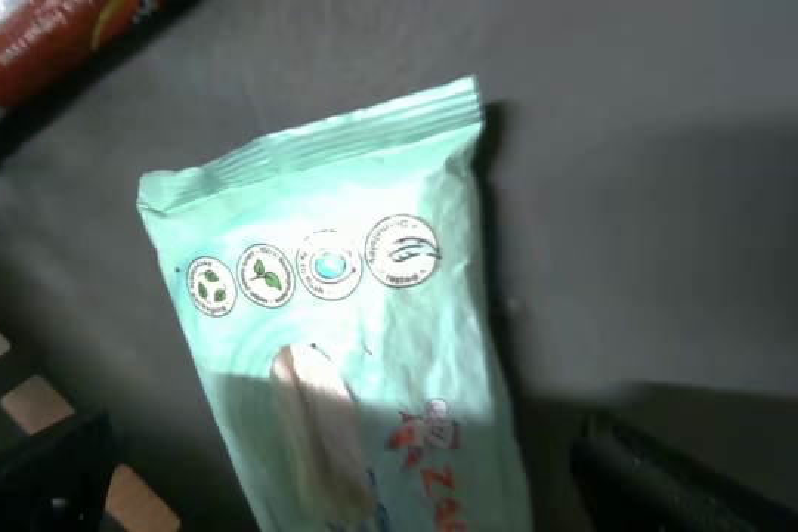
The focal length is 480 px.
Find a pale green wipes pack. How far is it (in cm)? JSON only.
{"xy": [315, 237], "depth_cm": 9.7}
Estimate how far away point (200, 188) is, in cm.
10.8
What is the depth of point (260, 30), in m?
0.106
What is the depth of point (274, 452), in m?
0.112
